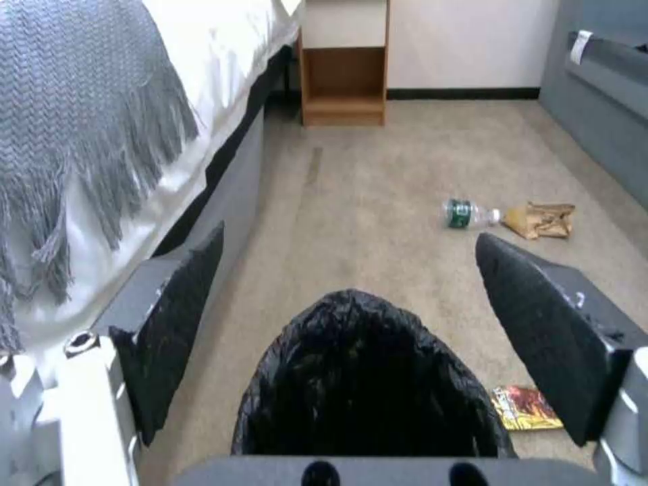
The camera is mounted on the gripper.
From where the picture was taken, the bin at 364,379 is about 43.8 cm away.
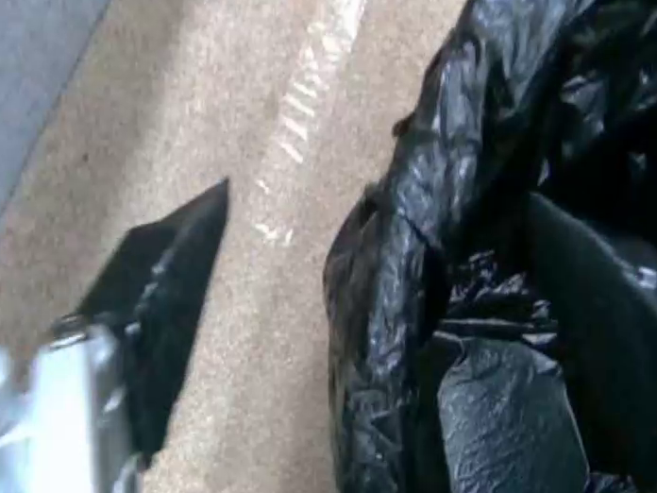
From where the picture was taken, the point at 289,354 is about 36.5 cm away.
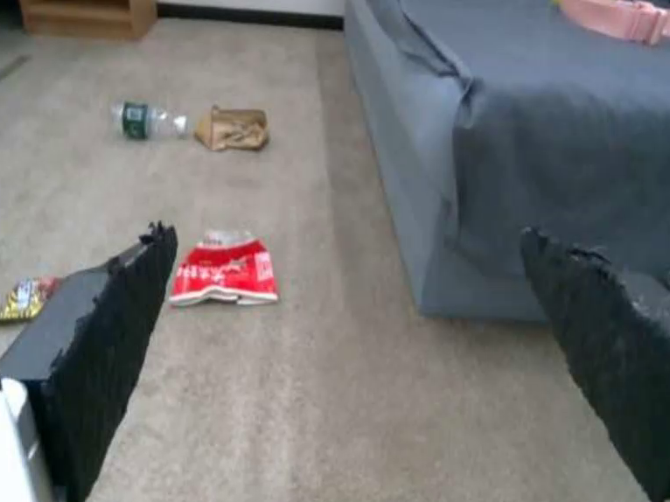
From where the picture was taken, the point at 373,73 is about 98.4 cm away.
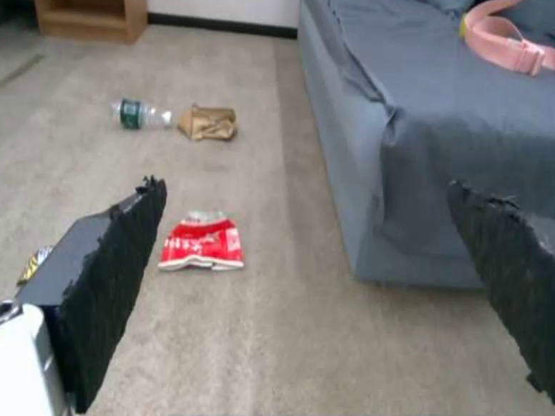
From where the picture was taken, the point at 376,124 is about 56.2 cm away.
